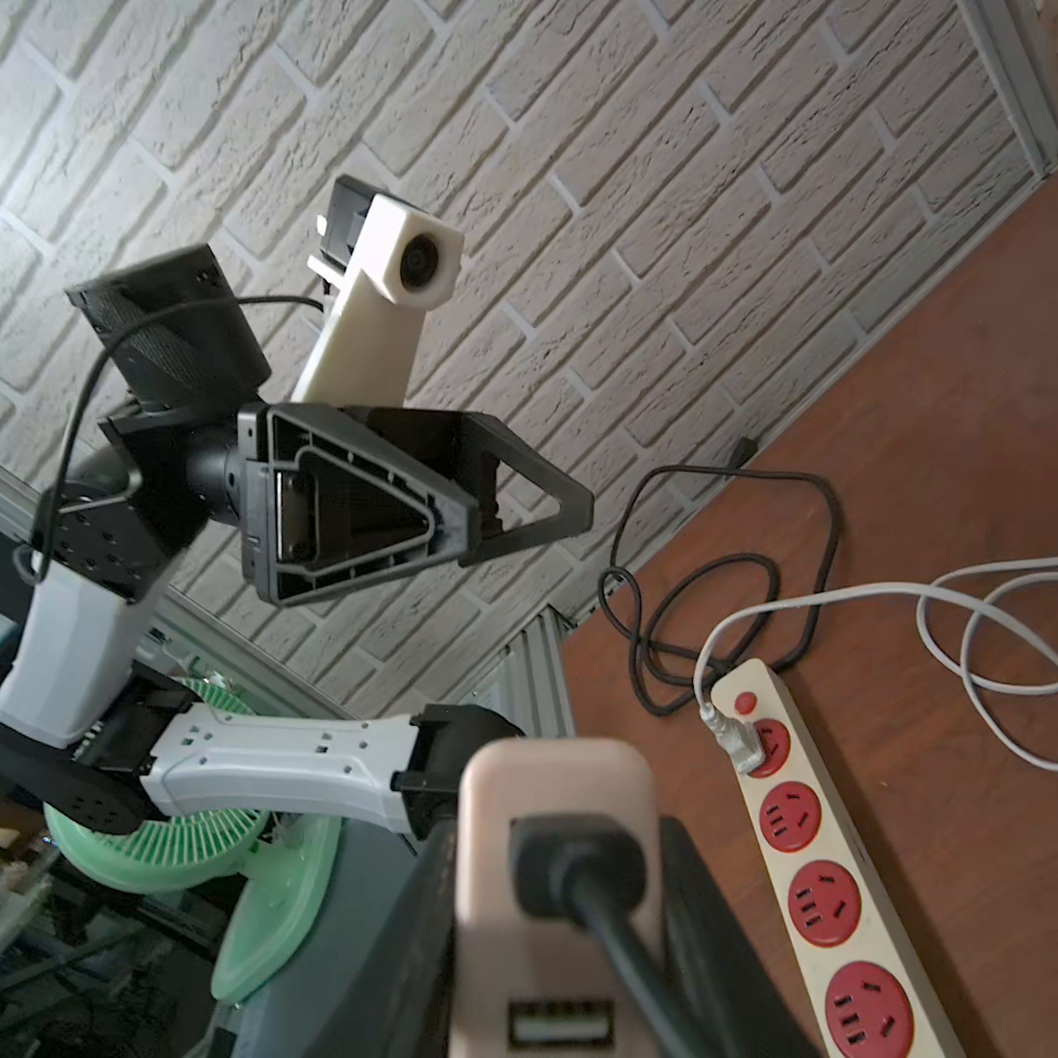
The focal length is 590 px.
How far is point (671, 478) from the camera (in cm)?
69.6
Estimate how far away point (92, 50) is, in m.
0.492
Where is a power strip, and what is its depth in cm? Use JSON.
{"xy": [864, 975], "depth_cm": 26.1}
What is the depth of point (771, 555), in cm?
51.0
